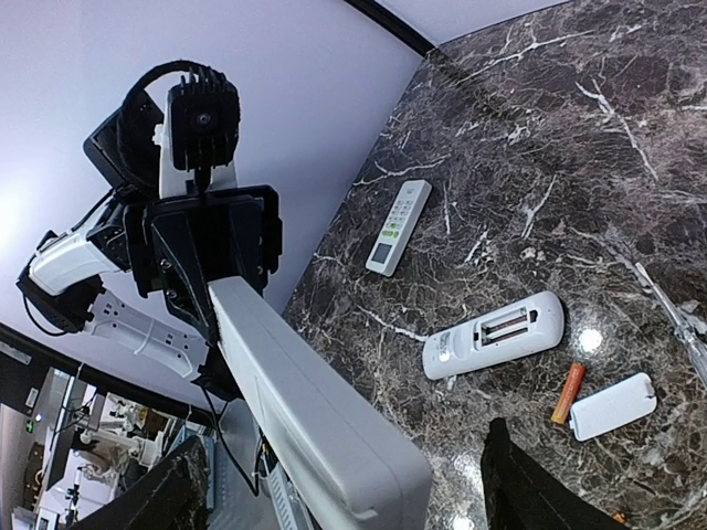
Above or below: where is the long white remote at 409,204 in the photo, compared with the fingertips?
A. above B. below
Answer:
A.
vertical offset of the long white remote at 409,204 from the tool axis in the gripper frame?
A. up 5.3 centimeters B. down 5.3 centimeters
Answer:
B.
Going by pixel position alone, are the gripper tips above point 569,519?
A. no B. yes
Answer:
B.
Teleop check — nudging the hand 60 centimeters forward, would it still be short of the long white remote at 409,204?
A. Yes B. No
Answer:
B.
